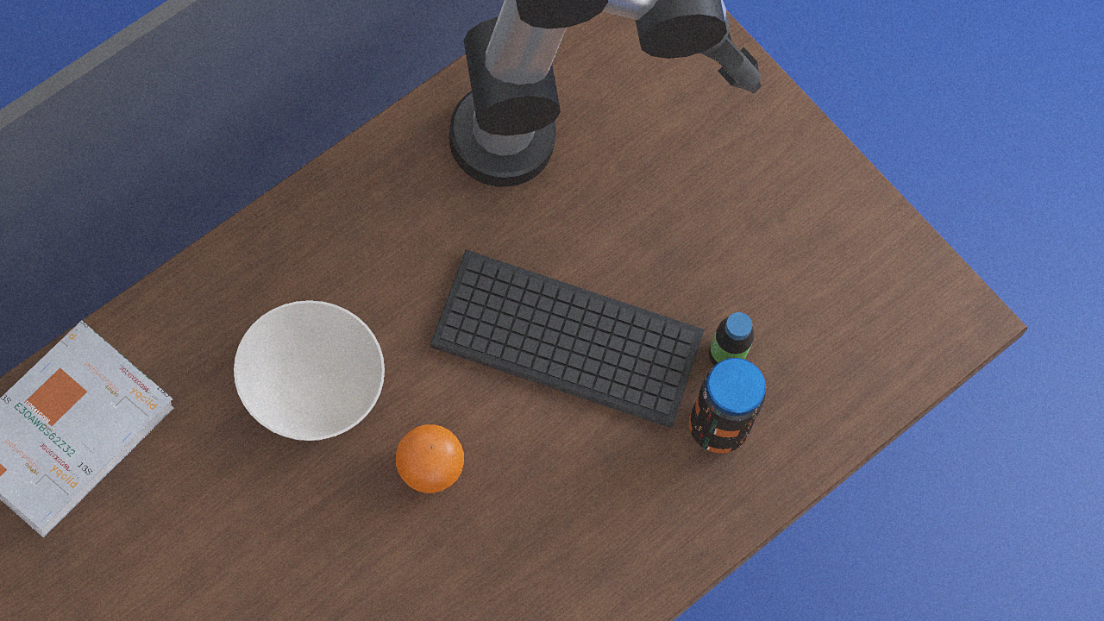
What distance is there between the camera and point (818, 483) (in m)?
2.95

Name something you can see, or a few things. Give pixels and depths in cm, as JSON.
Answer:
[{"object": "jar", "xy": [727, 405], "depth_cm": 282.9}, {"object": "bottle", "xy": [732, 338], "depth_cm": 292.1}]

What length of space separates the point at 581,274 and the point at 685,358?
0.538 feet

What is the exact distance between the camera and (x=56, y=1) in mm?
4074

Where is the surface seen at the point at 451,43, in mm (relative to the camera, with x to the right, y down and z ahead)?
(-140, -373, 3517)

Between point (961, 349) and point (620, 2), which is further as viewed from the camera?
point (961, 349)

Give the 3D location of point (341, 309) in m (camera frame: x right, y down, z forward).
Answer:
(-0.244, -0.002, 2.916)

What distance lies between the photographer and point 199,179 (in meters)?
3.28

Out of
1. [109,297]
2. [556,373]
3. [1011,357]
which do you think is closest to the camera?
[556,373]

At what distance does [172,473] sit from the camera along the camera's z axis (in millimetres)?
2880

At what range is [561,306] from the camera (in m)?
2.99

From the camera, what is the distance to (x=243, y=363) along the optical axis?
2897 millimetres

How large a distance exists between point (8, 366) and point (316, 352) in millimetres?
580

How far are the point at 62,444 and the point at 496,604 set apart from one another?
1.718 feet

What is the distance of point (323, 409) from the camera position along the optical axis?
292.3 centimetres

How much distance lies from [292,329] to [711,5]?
626 millimetres

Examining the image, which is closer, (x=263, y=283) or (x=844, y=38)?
(x=263, y=283)

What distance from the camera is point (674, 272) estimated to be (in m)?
3.04
